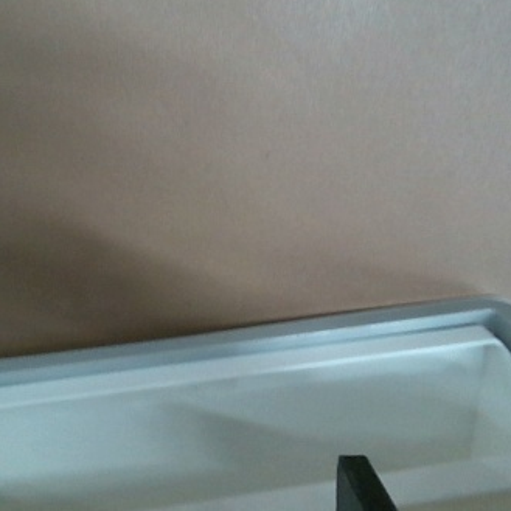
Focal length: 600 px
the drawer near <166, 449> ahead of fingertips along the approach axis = 0.058 metres.
